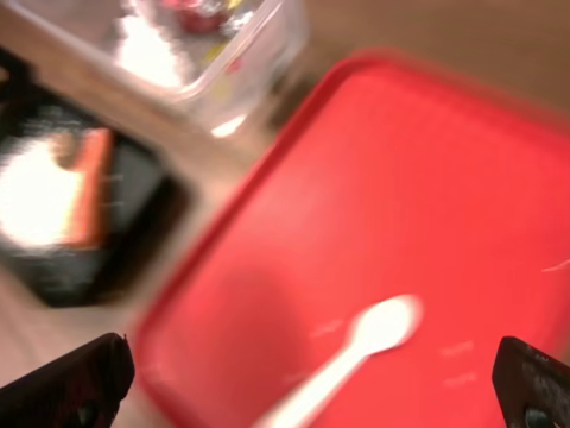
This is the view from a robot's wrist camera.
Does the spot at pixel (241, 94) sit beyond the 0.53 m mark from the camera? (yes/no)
no
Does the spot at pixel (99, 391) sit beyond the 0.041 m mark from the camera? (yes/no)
yes
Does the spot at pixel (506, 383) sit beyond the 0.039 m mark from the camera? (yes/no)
yes
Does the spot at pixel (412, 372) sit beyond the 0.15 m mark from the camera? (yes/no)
yes
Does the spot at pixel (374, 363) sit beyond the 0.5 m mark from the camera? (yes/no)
no
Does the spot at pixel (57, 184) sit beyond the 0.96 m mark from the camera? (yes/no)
no
